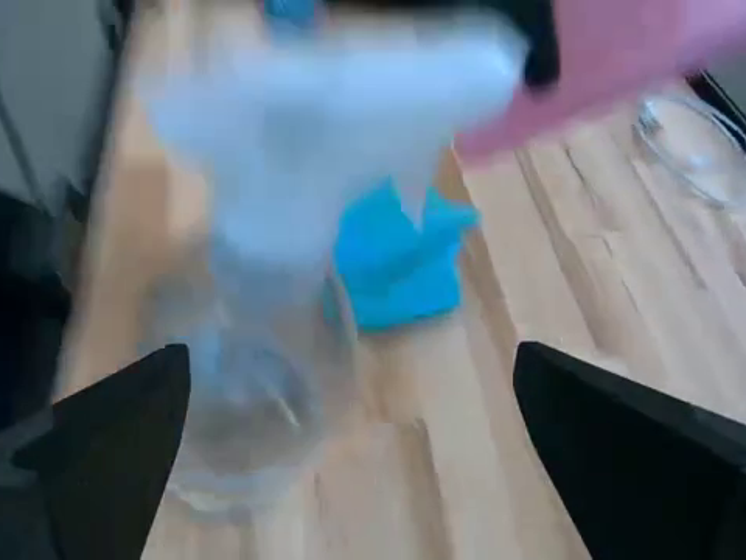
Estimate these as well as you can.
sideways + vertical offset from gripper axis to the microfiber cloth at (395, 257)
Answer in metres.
Right by 0.052 metres, then down by 0.064 metres.
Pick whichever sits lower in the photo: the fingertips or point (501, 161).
The fingertips.
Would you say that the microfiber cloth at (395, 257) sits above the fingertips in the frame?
Yes.
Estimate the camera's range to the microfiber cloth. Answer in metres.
0.393 metres.
